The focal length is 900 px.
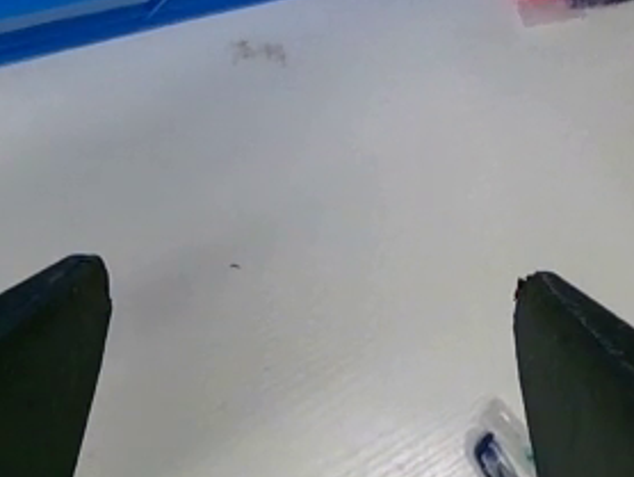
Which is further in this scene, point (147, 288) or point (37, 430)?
point (147, 288)

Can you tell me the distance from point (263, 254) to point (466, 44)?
156 mm

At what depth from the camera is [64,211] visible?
1.155 feet

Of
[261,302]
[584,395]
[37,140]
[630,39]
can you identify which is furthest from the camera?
[630,39]

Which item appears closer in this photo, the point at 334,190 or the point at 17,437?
the point at 17,437

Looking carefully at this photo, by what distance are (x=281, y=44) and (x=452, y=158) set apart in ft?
0.34

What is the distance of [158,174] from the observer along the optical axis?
370 millimetres

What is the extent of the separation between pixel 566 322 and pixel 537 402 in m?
0.02

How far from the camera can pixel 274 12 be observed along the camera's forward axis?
1.314 ft

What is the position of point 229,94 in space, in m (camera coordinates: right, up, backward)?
(-0.038, 0.063, -0.387)

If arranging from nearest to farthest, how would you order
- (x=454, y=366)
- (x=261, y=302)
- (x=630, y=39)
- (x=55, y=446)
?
(x=55, y=446), (x=261, y=302), (x=454, y=366), (x=630, y=39)

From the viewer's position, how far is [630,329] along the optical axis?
113 mm

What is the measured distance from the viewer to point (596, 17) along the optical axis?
49.0 cm

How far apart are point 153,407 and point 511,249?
19.4cm

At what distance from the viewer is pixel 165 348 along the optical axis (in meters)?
0.36

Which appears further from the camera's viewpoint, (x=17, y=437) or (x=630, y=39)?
(x=630, y=39)

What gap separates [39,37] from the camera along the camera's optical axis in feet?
1.11

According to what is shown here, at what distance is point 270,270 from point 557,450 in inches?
10.80

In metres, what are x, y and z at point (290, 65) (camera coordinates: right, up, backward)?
(-0.012, 0.078, -0.402)

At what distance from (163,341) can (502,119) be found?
0.677 feet

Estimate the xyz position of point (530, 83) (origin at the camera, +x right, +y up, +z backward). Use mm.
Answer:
(112, 82, -464)

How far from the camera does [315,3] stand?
410mm

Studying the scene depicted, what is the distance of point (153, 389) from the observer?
362mm
